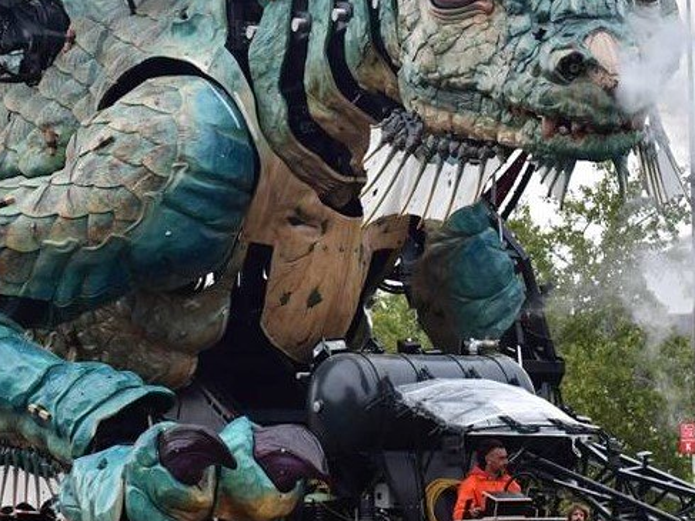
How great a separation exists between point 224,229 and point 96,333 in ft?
4.35

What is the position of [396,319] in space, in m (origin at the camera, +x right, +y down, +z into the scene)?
(0.82, 0.98, 38.55)

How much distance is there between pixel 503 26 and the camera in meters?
12.4

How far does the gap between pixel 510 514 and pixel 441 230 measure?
135 inches

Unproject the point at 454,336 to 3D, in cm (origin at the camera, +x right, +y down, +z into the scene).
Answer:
(75, 53, 1597)

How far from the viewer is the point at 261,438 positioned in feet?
41.6

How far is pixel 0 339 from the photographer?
1368 cm

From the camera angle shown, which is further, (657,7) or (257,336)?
(257,336)

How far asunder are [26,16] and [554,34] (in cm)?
398

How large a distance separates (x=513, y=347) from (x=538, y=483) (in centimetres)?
293

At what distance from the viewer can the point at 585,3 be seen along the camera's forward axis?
12122 mm

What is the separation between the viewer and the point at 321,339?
14730 millimetres

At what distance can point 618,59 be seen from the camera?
12029 mm

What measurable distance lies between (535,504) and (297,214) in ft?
7.94

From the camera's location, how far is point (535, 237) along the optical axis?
1232 inches

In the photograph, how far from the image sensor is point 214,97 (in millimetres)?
13763

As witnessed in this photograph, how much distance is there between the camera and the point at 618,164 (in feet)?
40.6

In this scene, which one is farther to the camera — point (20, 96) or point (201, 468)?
point (20, 96)

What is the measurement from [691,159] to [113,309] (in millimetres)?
3925

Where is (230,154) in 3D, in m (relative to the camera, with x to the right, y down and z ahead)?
(-0.70, -0.63, 13.61)
